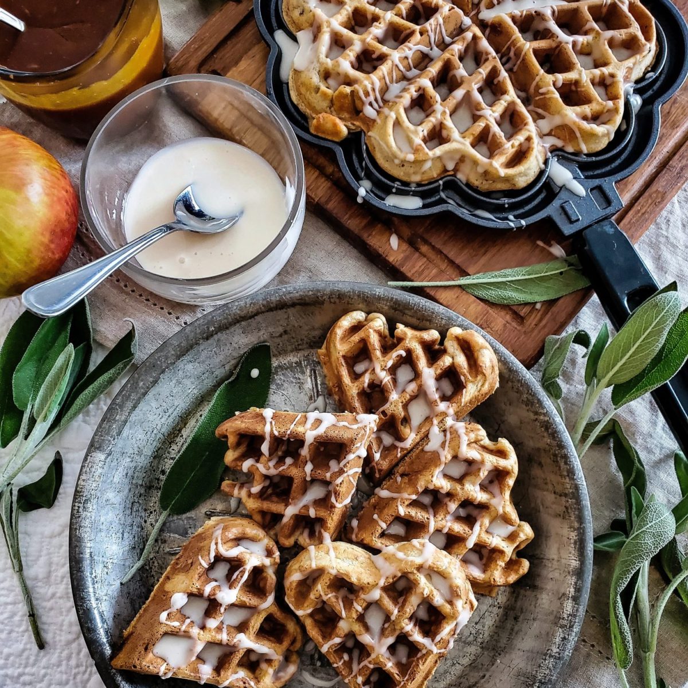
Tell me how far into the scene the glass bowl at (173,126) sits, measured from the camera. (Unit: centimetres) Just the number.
57.6
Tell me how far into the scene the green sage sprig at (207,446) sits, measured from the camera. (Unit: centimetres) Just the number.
52.3
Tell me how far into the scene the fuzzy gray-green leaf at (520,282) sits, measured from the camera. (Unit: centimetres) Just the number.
54.3
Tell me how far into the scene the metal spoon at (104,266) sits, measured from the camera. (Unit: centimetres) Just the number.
51.4
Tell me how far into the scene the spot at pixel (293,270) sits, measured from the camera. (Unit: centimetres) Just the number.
57.1
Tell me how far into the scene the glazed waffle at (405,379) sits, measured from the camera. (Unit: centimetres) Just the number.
50.7
